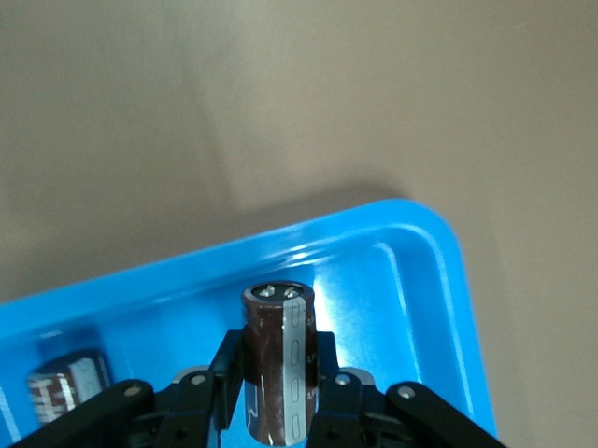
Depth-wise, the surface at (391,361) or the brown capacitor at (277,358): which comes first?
The brown capacitor at (277,358).

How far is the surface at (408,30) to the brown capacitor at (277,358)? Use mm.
About 184mm.

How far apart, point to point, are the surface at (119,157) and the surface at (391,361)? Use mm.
About 187mm.

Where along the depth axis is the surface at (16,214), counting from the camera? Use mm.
About 175mm.

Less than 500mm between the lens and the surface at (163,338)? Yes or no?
Yes.

